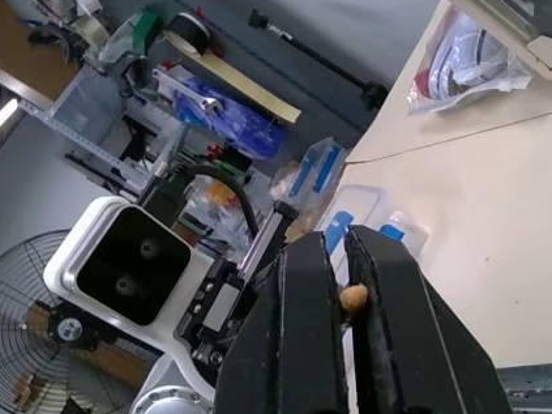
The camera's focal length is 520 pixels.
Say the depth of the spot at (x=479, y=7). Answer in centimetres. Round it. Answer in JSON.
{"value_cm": 37}
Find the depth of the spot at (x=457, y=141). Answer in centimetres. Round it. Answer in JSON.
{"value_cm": 55}
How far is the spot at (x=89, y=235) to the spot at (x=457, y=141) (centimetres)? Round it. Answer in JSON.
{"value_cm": 44}
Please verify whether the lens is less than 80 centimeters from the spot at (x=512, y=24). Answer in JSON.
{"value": true}
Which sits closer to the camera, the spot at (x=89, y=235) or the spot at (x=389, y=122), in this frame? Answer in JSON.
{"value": "spot at (x=89, y=235)"}
